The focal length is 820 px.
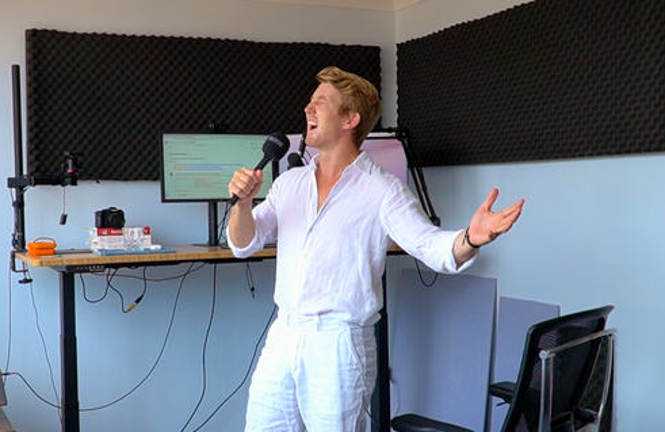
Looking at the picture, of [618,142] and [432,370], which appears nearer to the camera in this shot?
[618,142]

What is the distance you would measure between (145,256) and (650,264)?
1.92 meters

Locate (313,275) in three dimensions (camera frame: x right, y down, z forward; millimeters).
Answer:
(-58, 182, 2508)

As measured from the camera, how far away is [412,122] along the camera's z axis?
4.38m

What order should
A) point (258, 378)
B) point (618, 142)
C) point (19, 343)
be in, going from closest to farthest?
point (258, 378), point (618, 142), point (19, 343)

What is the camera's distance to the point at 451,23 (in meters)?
4.13

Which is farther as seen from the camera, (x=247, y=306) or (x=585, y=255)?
(x=247, y=306)

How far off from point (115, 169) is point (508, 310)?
1.96 meters

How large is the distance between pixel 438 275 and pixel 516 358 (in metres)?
0.69

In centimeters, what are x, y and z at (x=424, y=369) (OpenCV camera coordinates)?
(47, 78, 420)

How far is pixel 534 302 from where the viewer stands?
355cm

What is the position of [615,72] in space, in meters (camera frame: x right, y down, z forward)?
(1.07, -0.54, 3.12)

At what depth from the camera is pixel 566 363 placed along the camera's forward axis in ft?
7.46

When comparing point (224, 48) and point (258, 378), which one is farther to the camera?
point (224, 48)

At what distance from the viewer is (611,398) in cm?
321

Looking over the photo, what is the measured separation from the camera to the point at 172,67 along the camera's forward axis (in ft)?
13.2

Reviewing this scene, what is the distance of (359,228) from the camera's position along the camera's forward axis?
2548mm

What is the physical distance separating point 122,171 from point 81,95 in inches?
15.8

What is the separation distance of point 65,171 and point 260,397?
1504 mm

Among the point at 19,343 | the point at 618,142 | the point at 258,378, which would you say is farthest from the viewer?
the point at 19,343

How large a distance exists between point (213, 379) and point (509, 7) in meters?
2.33

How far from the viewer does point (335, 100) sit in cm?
266

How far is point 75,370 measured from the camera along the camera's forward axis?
10.8 ft
